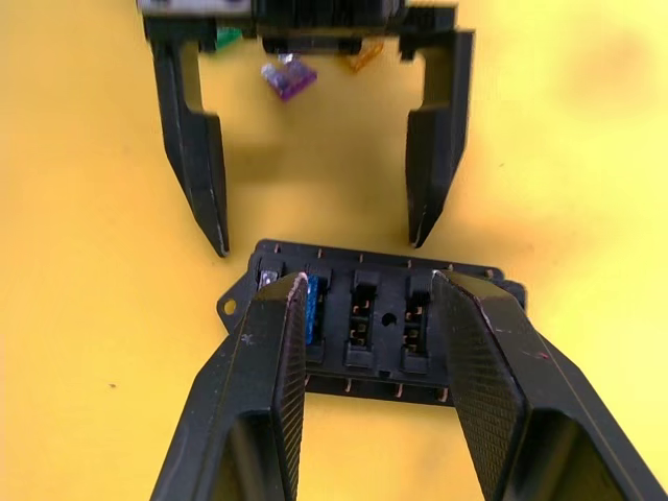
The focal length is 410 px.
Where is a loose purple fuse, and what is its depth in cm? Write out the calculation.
Position in the image: (289, 78)
Edges: (271, 87), (303, 63)
Apparent span = sqrt((303 - 271)^2 + (87 - 63)^2) = 40 px
Physical span ≈ 1.8 cm
Depth = focal length * physical span / apparent span = 410 * 1.8 / 40 = 18.4 cm
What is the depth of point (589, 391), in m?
0.061
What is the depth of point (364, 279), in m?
0.134
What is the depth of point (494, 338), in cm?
6.8
